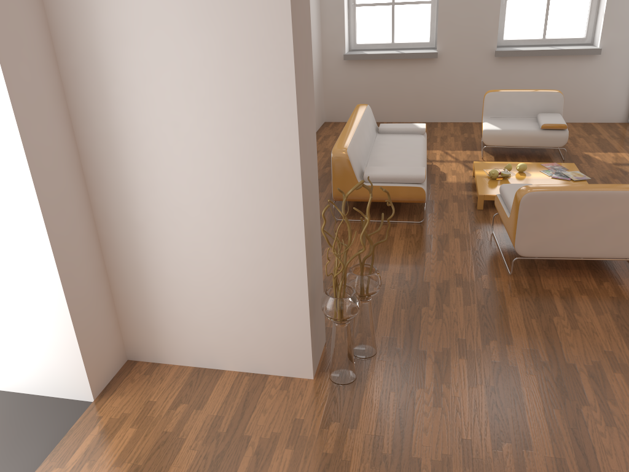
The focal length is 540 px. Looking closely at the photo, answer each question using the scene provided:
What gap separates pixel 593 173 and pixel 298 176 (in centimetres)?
447

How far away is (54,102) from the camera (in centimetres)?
249

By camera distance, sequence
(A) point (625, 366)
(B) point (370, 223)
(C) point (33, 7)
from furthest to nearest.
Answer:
(B) point (370, 223) → (A) point (625, 366) → (C) point (33, 7)

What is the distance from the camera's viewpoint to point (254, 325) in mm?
2899

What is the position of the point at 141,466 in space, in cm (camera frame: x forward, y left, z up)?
(248, 79, -105)

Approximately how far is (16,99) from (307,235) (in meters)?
1.39

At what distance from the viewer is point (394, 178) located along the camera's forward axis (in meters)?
4.70

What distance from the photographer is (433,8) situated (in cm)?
776

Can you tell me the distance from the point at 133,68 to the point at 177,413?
1.69 metres

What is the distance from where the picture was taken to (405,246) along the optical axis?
14.4 ft

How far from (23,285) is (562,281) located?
10.9 ft

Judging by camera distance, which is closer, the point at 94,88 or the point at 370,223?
the point at 94,88

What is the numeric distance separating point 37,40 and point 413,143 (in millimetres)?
4104

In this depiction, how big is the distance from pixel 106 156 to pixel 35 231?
479 millimetres

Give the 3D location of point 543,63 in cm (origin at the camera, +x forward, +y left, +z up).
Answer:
(747, -314, 236)

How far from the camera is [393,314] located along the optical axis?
350 cm

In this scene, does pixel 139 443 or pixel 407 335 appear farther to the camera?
pixel 407 335

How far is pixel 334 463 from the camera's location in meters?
2.44

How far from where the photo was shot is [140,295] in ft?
9.77

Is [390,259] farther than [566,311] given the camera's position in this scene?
Yes

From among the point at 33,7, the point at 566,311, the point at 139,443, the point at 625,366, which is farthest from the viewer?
the point at 566,311

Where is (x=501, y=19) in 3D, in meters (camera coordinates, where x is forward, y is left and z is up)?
(7.64, -2.62, 3.04)

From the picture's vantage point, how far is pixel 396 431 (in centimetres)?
260
